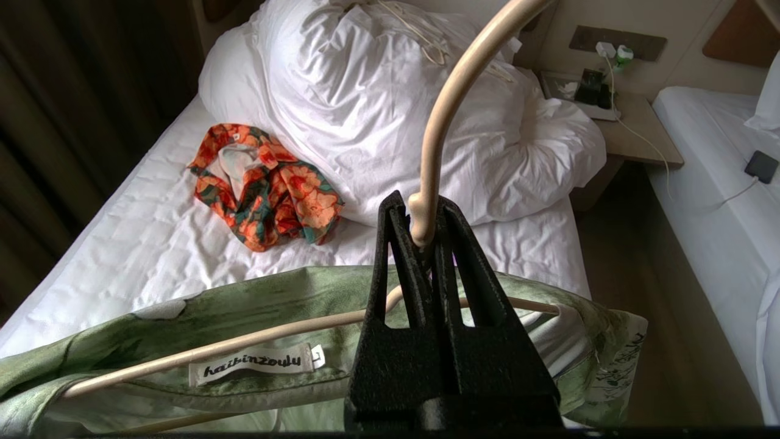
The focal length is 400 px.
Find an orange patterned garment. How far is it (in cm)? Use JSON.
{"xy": [275, 200], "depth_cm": 87.0}
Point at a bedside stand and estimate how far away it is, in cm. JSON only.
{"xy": [629, 148], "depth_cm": 140.7}
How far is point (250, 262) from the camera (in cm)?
88.1
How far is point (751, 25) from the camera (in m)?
1.40
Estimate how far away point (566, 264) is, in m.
0.95
